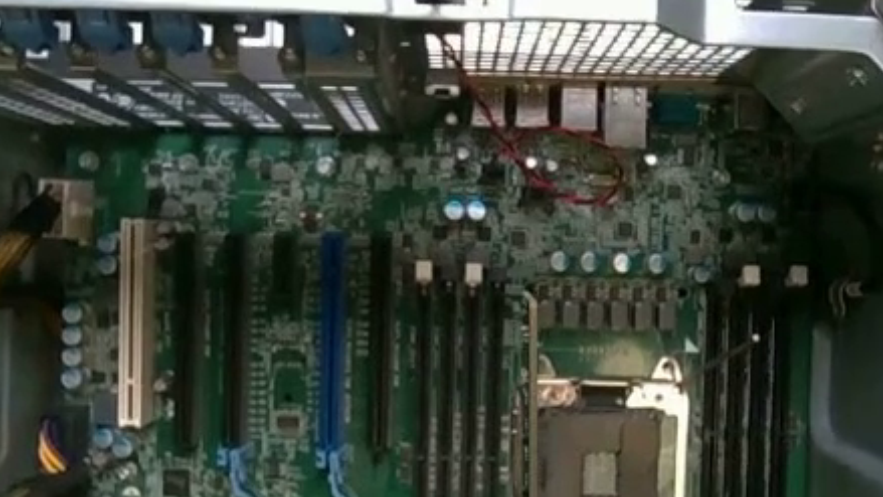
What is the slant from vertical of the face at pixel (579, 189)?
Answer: 89°
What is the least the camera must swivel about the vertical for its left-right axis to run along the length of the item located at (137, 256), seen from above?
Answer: 89°
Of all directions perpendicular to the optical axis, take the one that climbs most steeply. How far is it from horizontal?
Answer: 6°
